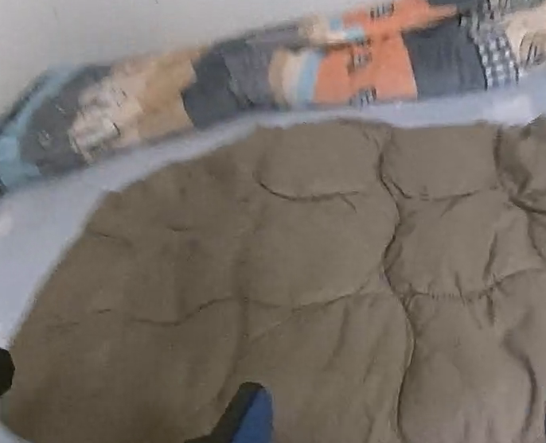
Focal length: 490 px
In three-dimensional space, how far apart are the spot at (x=415, y=281) and the spot at (x=343, y=438)?
=> About 103 millimetres.
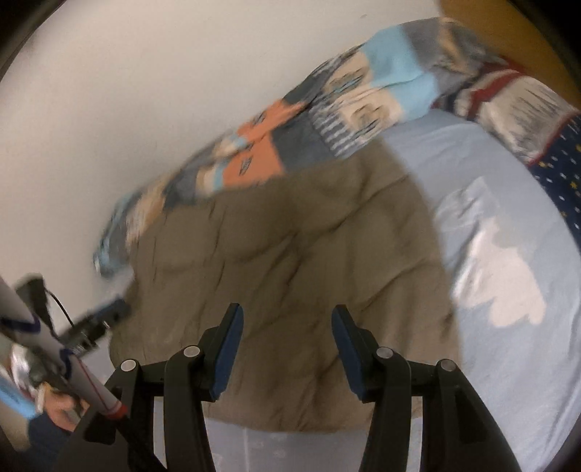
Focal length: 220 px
In three-dimensional space, how far apart are the spot at (x=356, y=360) and the spot at (x=229, y=65)?
=> About 1035 millimetres.
